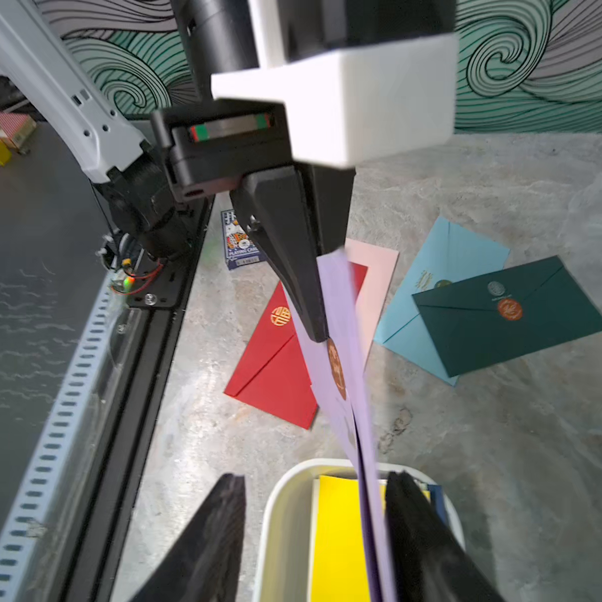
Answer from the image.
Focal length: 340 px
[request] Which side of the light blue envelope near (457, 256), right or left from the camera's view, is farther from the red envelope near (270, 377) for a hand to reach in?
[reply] right
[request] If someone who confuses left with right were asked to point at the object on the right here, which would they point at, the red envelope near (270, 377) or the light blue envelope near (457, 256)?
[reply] the red envelope
